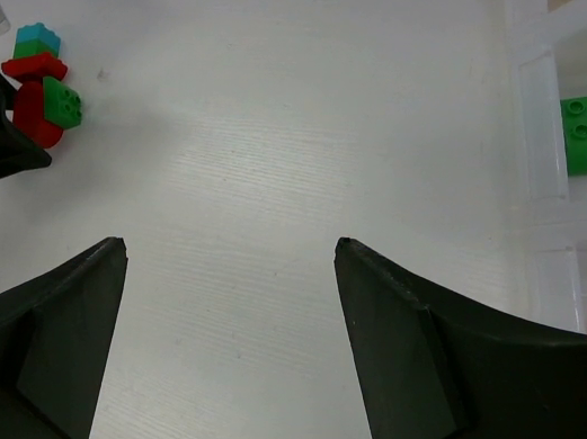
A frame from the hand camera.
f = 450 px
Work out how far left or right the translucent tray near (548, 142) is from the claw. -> Just about 19.1 centimeters right.
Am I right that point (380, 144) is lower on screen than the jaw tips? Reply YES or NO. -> NO.
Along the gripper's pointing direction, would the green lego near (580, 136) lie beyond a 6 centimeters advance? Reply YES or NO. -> YES
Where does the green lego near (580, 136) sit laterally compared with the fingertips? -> Looks like 21.6 centimeters right.
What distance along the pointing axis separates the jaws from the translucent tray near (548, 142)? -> 11.1 centimeters along the approach axis.
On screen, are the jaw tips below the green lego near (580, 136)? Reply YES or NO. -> YES.
